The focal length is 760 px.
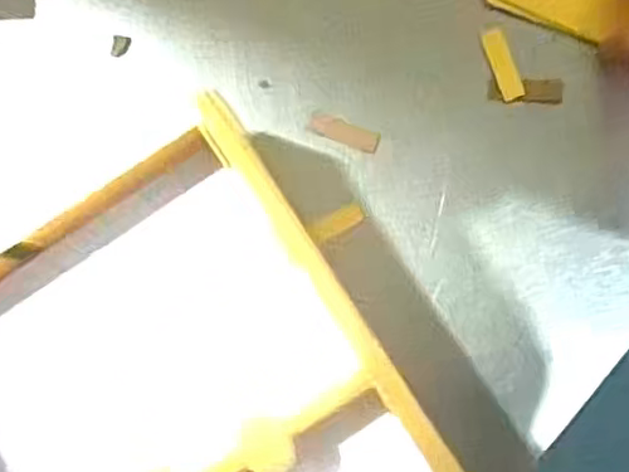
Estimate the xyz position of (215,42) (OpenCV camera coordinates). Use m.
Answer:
(-0.071, -0.139, 0.567)

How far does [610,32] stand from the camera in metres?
0.533

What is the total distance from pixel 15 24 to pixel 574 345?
1.525ft

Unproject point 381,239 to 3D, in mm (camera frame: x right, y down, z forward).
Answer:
(48, 3, 543)

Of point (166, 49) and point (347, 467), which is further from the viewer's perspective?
point (166, 49)

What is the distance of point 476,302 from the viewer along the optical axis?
533mm

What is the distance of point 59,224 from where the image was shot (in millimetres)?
493

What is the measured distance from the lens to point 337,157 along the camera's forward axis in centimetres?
54.5

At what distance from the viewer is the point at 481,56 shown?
54.7cm

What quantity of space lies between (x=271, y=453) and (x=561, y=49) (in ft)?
1.119

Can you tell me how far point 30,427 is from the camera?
50.3 centimetres

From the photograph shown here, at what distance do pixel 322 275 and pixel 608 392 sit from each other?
231 mm

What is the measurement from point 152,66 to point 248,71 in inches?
2.74

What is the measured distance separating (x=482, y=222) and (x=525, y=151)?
0.063m

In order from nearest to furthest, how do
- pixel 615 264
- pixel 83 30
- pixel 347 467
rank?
pixel 347 467 < pixel 615 264 < pixel 83 30

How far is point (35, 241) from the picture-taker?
48.9cm

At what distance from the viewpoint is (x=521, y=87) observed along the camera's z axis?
0.537 meters

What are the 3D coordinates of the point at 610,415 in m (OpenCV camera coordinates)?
(0.207, 0.126, 0.515)

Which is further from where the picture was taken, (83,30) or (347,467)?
(83,30)

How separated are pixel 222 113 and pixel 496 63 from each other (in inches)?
8.07

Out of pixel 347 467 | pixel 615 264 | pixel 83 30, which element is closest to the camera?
pixel 347 467

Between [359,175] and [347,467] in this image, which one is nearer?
[347,467]

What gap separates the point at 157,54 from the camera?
1.870 ft
